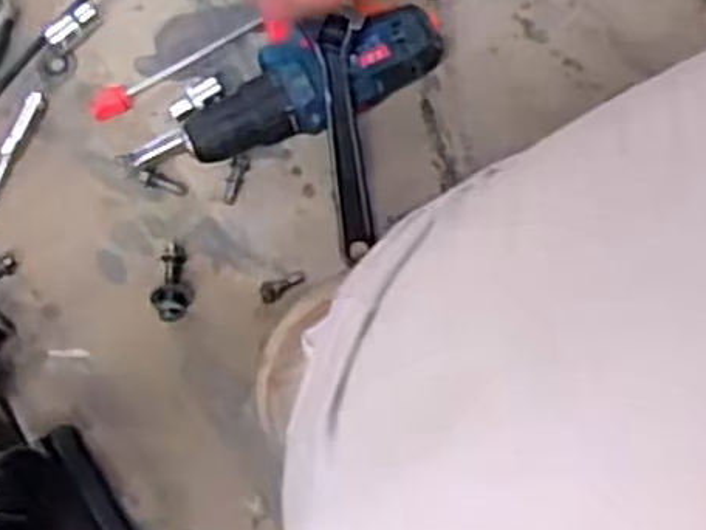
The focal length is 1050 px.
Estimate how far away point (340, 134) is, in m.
0.68
